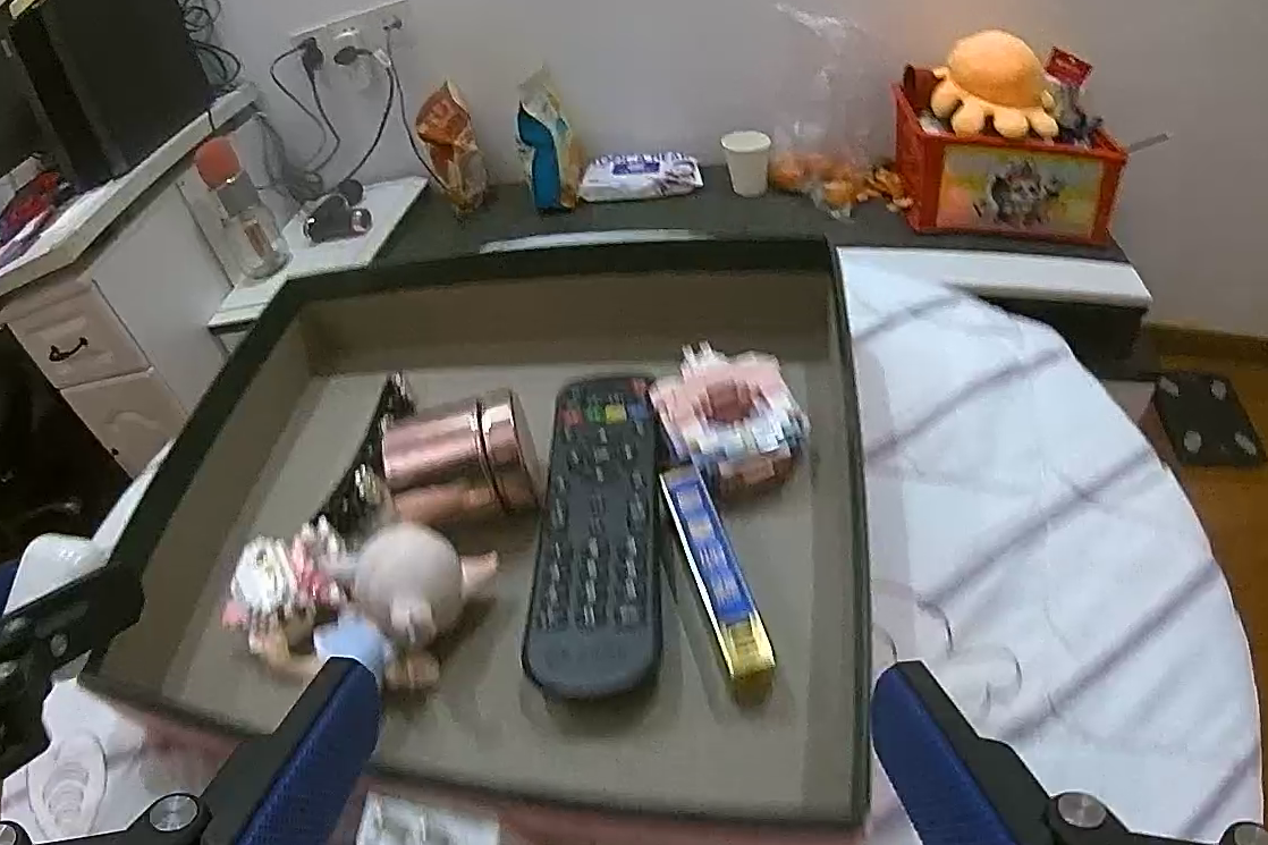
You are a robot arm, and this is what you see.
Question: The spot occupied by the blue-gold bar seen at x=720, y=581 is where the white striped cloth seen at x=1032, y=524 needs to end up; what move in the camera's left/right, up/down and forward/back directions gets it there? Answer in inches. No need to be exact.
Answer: left by 5, then down by 1, then back by 1

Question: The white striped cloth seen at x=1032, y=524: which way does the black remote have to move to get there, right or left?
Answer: right

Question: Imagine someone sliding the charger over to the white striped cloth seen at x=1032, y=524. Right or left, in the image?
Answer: right

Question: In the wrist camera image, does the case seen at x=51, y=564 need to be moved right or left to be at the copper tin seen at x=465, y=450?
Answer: right

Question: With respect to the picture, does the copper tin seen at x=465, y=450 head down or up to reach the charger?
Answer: down

